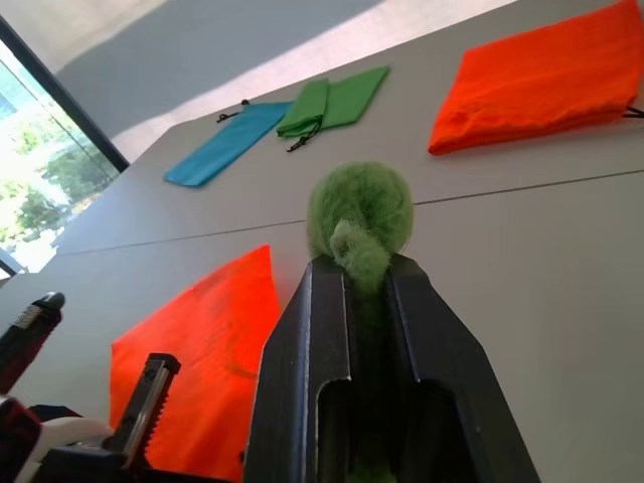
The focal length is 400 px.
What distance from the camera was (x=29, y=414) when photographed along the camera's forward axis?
13.2cm

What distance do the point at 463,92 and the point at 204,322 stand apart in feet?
0.99

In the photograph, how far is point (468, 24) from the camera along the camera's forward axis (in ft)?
1.64

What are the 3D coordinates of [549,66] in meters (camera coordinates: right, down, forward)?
(0.190, -0.142, 0.326)

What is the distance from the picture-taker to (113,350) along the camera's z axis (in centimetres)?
32.4

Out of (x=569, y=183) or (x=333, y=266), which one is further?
(x=569, y=183)

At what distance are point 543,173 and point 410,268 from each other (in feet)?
0.73

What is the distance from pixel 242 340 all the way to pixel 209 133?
0.54m

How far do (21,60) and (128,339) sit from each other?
3.144 ft

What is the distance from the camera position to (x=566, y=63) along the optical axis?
31.9 cm

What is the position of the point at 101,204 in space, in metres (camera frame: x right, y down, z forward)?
(-0.398, -0.065, 0.727)

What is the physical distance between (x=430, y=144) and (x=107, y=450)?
0.30 meters

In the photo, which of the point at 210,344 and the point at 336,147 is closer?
the point at 210,344

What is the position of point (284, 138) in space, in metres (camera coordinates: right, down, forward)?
(-0.045, -0.134, 0.528)

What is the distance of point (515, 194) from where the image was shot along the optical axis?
257 mm

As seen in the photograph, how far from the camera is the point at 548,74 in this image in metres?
0.32

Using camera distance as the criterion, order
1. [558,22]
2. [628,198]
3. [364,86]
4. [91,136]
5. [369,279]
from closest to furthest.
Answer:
[369,279] < [628,198] < [558,22] < [364,86] < [91,136]

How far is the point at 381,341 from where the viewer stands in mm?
75

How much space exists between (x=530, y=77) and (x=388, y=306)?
0.34 m

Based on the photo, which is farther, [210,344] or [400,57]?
[400,57]

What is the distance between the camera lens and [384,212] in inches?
3.43

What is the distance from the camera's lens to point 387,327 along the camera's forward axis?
7.2 cm

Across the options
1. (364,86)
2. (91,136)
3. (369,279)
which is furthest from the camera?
(91,136)
